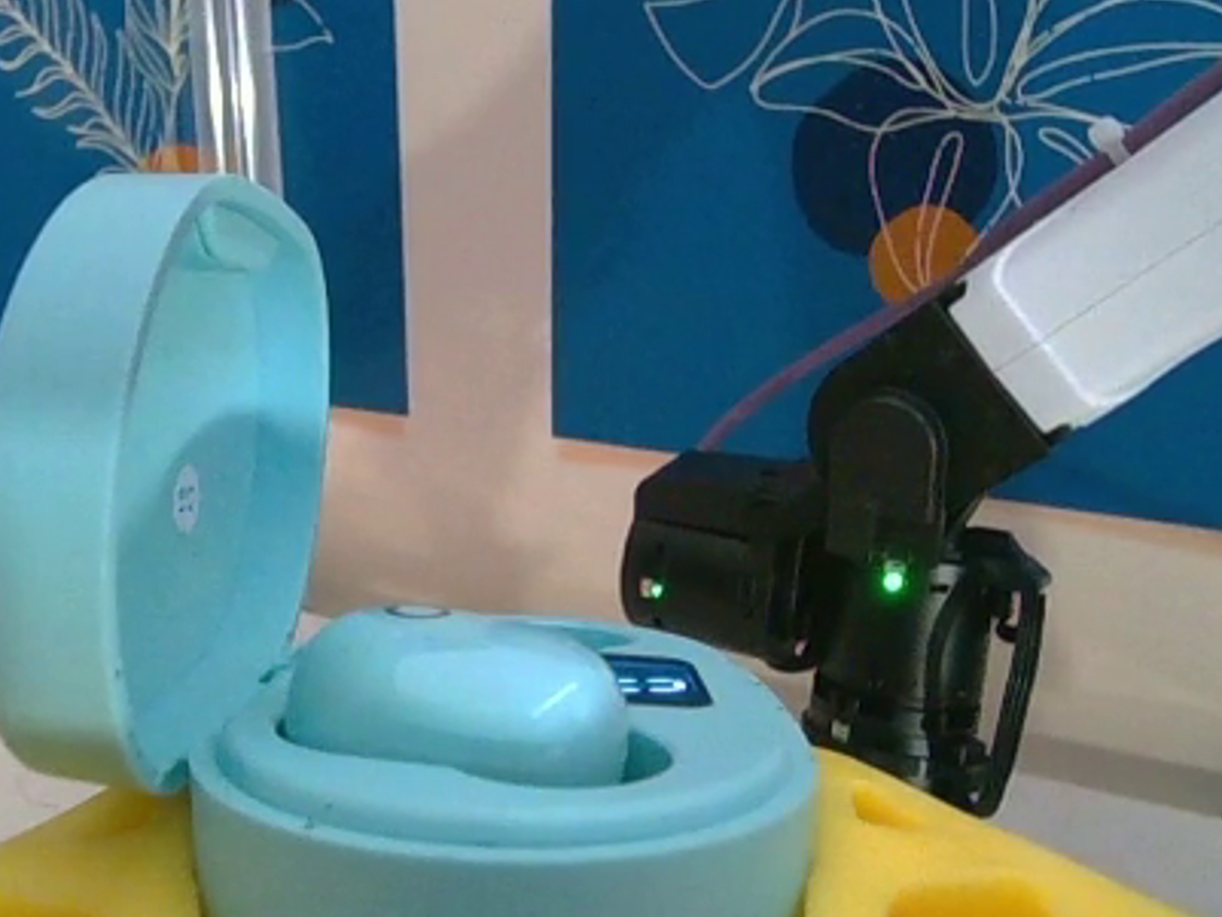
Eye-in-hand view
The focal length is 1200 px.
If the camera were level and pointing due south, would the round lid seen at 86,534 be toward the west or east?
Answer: east
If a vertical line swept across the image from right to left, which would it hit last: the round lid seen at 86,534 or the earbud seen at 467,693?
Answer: the round lid
